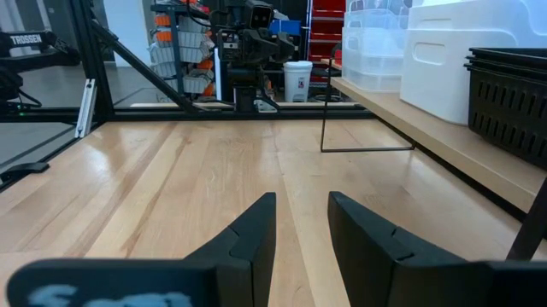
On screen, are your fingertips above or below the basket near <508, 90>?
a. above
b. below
b
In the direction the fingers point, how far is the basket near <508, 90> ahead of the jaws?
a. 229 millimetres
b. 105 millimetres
b
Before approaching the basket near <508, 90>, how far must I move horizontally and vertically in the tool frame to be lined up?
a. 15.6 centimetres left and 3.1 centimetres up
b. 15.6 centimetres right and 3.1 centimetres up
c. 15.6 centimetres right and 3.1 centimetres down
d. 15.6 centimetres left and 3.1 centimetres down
b
